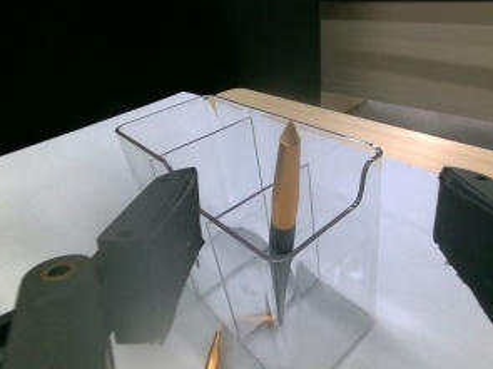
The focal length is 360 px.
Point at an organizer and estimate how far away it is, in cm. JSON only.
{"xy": [330, 254], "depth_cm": 13.0}
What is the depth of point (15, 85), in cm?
66.2
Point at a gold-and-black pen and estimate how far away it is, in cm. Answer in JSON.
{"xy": [286, 184], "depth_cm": 8.7}
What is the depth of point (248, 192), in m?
0.214
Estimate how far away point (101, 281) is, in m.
0.064
